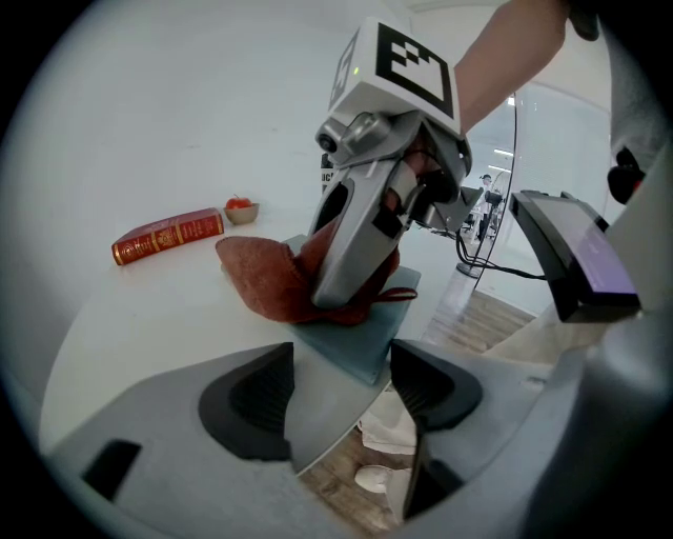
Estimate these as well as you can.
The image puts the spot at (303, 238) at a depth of 28.1 cm.
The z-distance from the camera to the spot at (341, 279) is 11.3 cm.
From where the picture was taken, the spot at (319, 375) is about 9.8 cm away.
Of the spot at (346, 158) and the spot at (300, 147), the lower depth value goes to the spot at (346, 158).
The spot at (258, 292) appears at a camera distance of 11.0 cm.
